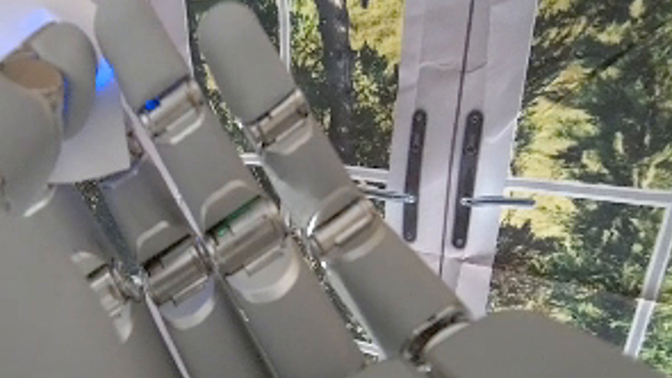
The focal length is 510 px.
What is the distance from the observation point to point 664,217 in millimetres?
497

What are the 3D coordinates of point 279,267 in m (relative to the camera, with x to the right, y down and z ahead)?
(-0.013, 0.016, 0.111)

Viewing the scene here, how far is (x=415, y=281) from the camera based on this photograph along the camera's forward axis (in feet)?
0.368

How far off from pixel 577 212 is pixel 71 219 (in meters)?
0.481

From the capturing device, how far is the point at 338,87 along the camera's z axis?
0.554 m

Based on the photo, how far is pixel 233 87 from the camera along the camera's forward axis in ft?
0.410

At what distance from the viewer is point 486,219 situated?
0.539 m

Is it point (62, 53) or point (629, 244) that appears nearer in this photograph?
point (62, 53)

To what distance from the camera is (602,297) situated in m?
0.527

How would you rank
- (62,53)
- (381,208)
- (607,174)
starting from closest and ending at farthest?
(62,53), (607,174), (381,208)

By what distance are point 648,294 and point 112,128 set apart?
0.514 metres

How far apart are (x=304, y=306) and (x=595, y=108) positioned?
0.435m

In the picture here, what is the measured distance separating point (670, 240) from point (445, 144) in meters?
0.183

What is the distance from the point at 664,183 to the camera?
0.490 meters

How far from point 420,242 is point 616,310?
168 mm

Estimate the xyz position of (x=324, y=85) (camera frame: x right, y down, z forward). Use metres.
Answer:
(-0.018, -0.096, 0.558)

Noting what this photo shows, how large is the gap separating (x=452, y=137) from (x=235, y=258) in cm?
43.4

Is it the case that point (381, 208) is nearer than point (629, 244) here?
No

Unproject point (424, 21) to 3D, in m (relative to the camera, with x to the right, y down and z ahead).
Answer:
(0.069, -0.132, 0.511)

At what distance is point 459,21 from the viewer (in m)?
0.501

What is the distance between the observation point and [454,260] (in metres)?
0.561

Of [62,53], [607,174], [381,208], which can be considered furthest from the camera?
[381,208]
